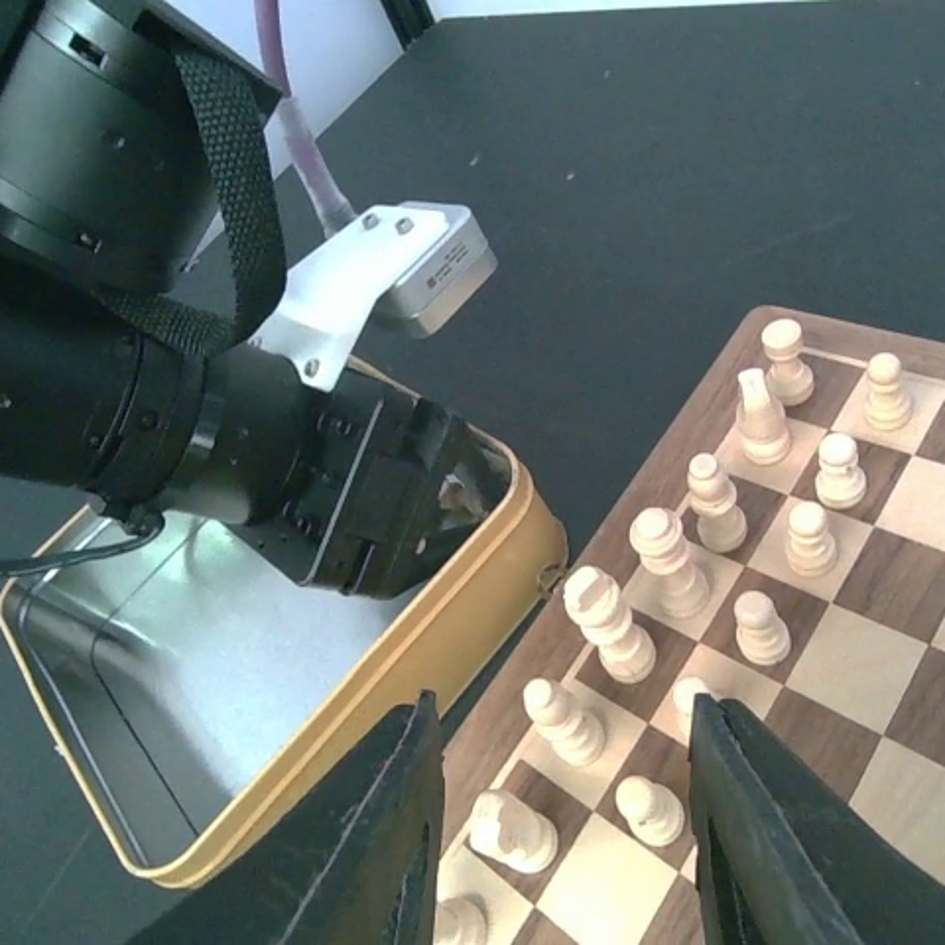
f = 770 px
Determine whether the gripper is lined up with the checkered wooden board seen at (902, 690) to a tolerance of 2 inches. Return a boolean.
false
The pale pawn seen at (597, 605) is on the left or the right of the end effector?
right
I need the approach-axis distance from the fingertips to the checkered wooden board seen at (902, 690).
roughly 3.9 inches
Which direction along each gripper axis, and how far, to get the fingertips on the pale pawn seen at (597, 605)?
right 0.4 inches / down 2.1 inches / forward 4.2 inches
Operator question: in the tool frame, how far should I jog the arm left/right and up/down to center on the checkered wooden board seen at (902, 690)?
right 3.8 inches / down 3.1 inches
